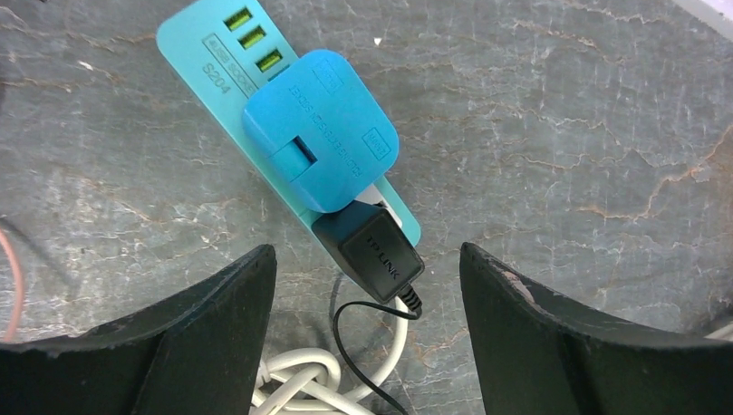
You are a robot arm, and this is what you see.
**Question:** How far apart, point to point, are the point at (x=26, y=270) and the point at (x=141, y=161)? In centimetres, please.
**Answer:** 7.2

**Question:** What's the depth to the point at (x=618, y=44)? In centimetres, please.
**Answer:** 29.4

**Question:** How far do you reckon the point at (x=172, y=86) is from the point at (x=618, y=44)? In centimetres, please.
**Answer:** 31.3

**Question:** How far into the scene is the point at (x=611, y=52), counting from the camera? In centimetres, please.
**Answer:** 29.2

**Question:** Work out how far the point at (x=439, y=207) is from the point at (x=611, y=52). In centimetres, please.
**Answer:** 18.6

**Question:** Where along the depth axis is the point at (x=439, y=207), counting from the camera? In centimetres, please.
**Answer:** 25.6

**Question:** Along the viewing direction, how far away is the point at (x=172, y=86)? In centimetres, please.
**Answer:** 19.6

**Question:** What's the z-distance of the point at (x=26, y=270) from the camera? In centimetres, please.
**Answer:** 18.5

